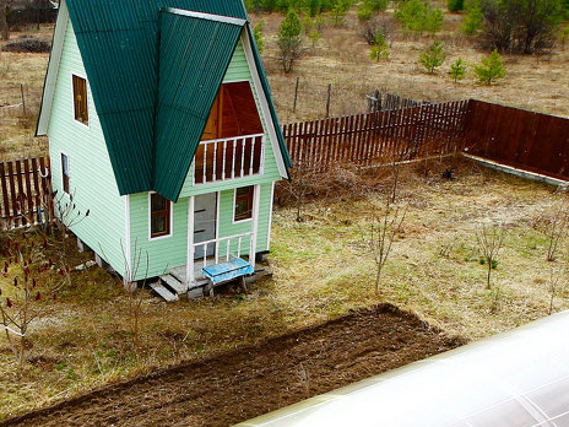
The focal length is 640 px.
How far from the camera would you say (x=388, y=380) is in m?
7.15

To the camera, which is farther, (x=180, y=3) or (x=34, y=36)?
(x=34, y=36)

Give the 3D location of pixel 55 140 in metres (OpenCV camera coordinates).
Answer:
(-4.98, -1.59, 13.48)

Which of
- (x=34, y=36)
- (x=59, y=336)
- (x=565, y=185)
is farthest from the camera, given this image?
(x=34, y=36)

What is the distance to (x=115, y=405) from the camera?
27.5ft

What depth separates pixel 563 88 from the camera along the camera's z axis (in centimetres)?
3007

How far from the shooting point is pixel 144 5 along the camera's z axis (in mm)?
11861

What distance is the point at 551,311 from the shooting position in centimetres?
1207

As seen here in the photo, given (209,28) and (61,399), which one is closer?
(61,399)

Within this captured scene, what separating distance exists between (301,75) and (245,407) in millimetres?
25468

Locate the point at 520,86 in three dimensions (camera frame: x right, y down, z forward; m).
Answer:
(9.31, -4.97, 30.32)

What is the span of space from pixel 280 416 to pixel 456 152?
16343 millimetres

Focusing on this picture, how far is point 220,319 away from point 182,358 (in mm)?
1468

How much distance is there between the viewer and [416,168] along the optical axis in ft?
65.8

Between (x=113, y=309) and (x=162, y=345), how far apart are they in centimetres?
149

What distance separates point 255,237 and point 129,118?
327 centimetres

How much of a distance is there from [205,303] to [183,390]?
2.78 m

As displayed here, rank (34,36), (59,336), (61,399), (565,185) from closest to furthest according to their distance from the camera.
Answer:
(61,399) < (59,336) < (565,185) < (34,36)

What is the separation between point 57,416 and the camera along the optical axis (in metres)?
7.99

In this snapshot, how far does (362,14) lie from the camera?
1771 inches

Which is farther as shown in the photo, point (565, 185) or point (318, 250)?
point (565, 185)

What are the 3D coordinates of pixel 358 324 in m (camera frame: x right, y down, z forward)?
(1.19, 1.95, 11.32)

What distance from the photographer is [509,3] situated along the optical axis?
36852 mm
